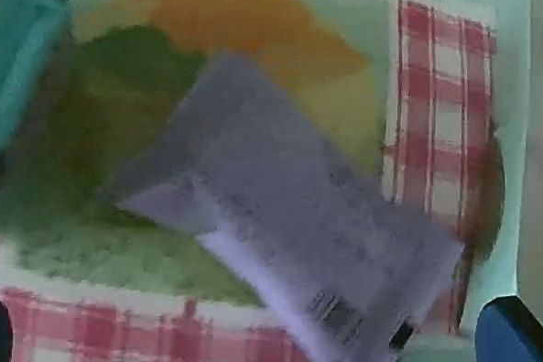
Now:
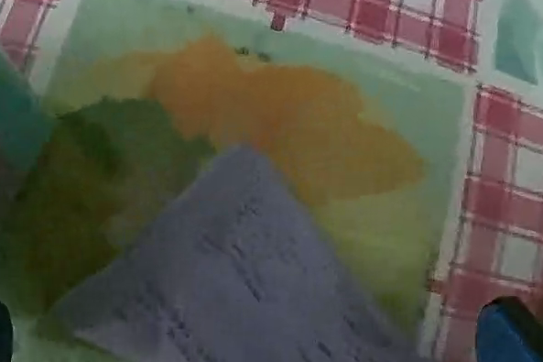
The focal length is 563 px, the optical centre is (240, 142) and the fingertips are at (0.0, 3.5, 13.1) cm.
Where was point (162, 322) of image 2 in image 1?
[193, 177]
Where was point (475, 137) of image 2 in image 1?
[402, 39]
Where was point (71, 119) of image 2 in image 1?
[89, 47]
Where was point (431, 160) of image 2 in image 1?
[371, 57]
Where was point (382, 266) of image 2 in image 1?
[345, 137]
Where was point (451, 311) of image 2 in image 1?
[402, 167]
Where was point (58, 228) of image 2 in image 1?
[92, 132]
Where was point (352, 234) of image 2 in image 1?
[318, 113]
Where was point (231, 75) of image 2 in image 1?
[212, 2]
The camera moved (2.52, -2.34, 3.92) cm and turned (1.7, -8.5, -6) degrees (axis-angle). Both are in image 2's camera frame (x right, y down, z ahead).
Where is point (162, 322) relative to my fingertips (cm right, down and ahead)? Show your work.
Match in image 1: (193, 177)
Lens distortion: small
Corrected for the turn = (193, 177) rotated by (-1.7, 8.5, 6) degrees = (272, 193)
Disparity in y = 193 - 322 = -129 px
Pixels from centre = 193 - 142 = 51 px
Depth = (focal length * move down - pixels from centre * move ahead) / disparity = (563 * (-2.34) - 51 * 3.92) / (-129) = (-1317.42 - 199.92) / (-129) = -1517.34 / (-129) = 11.8 cm
Right of the camera = (x - centre x) * depth / focal length = (162 - 240) * 11.8 / 563 = -1.6 cm
Down from the camera = (y - centre y) * depth / focal length = (322 - 142) * 11.8 / 563 = 3.8 cm
From the fingertips = (right, down, depth) - fingertips = (-1.6, 3.8, 11.8) - (0.0, 3.5, 13.1) = (-1.6, 0.3, -1.3) cm
Is that point where the fingertips would close? yes
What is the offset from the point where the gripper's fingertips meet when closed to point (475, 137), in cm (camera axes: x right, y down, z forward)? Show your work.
Match in image 1: (402, 39)
Lens distortion: too large to triangulate
Depth ~ 15.3 cm
Right of the camera ~ 6.8 cm
Down from the camera ~ -0.1 cm
From the fingertips = (right, down, depth) - fingertips = (6.8, -0.1, 15.3) - (0.0, 3.5, 13.1) = (6.8, -3.6, 2.2) cm
Is that point where the fingertips would close? no
